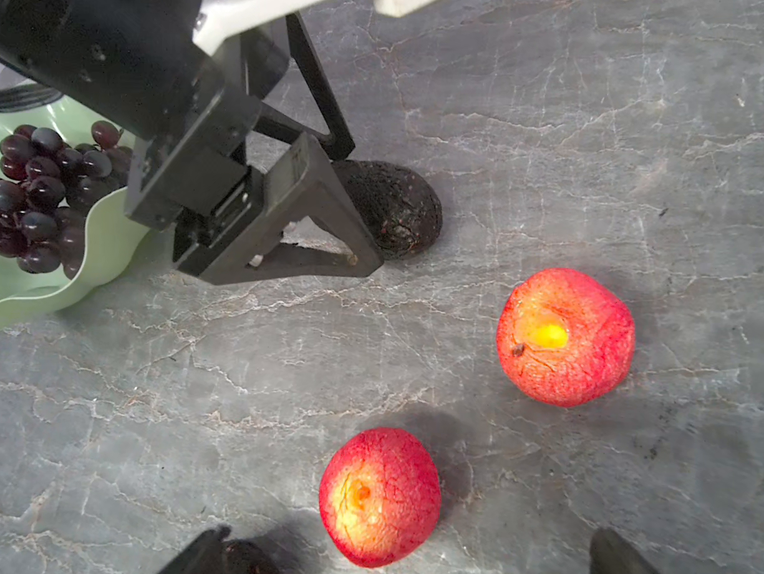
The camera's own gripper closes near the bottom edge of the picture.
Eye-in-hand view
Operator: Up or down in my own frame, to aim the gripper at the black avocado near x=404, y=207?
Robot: up
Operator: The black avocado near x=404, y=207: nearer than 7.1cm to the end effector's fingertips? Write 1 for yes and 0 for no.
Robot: 0
